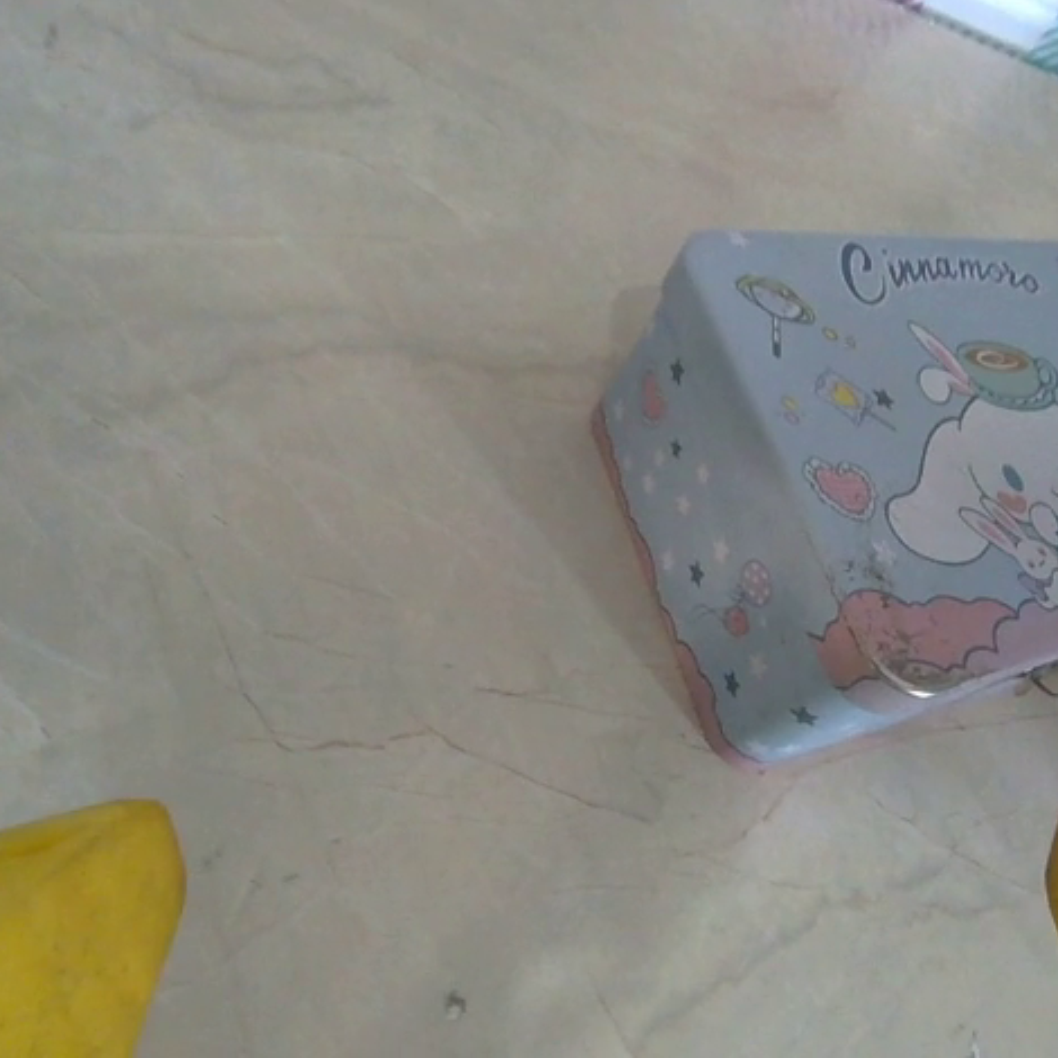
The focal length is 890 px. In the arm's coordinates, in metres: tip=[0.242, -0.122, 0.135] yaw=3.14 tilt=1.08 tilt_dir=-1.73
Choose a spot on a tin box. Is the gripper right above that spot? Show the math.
Tin box: at (933, 487)
Where the gripper would land: (464, 985)
Offset right in the image ≈ 0.092 m
Offset up in the image ≈ 0.101 m
Image right, in the arm's axes = (cos(yaw), sin(yaw)) = (cos(3.14), sin(3.14)) = (-1.000, 0.002)
Image up, in the arm's axes = (-sin(yaw), cos(yaw)) = (-0.002, -1.000)
Move = offset right × image right + offset up × image up = 0.092 × (-1.000, 0.002) + 0.101 × (-0.002, -1.000) = (-0.092, -0.101) m
New position = tip + move = (0.242, -0.122) + (-0.092, -0.101) = (0.150, -0.223) m
Length of the move = √((-0.092)² + (-0.101)²) = 0.137 m
Lined up (within 0.02 m)? 0.137 ≥ 0.02, so no
